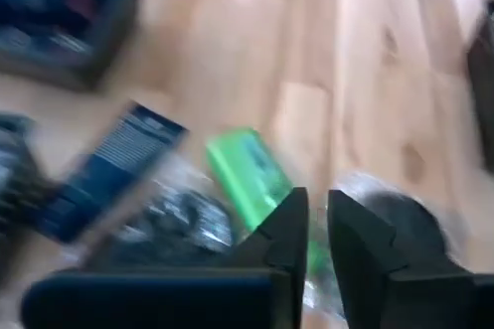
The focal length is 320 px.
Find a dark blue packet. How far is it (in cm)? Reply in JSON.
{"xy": [144, 136], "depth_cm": 21.7}
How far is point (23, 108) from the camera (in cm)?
21.9
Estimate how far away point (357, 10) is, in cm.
31.9
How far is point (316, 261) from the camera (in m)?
0.19
